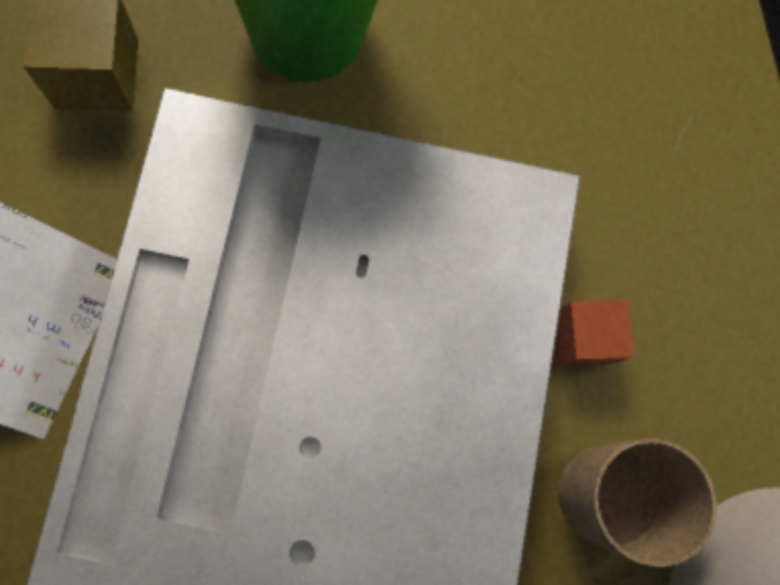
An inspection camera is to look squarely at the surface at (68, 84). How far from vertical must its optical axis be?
90°
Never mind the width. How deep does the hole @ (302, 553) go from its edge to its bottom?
0.006 m
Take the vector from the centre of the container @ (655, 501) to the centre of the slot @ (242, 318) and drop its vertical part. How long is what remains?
0.161 m
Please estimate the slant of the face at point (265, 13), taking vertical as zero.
8°
